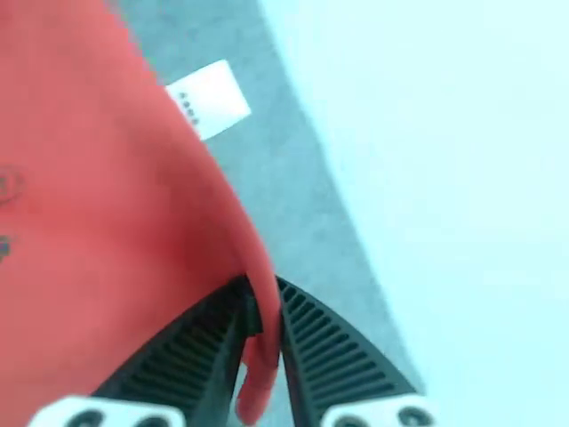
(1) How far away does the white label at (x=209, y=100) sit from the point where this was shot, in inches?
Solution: 11.1 inches
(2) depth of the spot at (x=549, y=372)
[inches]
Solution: 15.7 inches
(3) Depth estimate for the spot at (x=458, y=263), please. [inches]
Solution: 15.4 inches
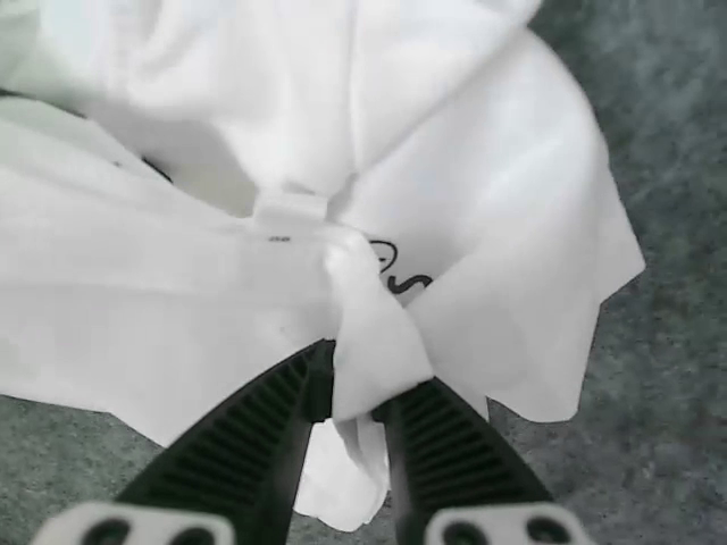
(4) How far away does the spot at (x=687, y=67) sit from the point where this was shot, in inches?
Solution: 4.4 inches
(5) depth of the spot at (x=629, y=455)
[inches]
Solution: 6.8 inches
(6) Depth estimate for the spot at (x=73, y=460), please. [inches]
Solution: 7.7 inches
